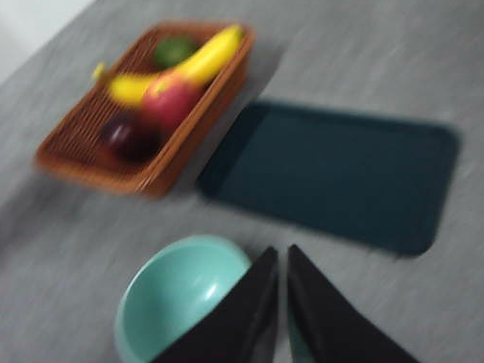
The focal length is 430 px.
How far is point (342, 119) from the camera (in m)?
0.514
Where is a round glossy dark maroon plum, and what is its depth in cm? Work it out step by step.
Pixel: (133, 138)
Endpoints: (118, 156), (144, 117)
Span in pixels = √((144 - 118)² + (156 - 117)²) = 47 px
Real span ≈ 5.8 cm
Distance from the camera = focal length × real span / span in pixels = 430 × 5.8 / 47 = 53.1 cm
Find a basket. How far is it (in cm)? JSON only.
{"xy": [68, 153], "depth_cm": 56.3}
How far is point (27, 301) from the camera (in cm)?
47.5
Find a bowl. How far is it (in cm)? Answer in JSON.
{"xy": [183, 281], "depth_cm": 41.3}
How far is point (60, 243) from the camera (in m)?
0.515
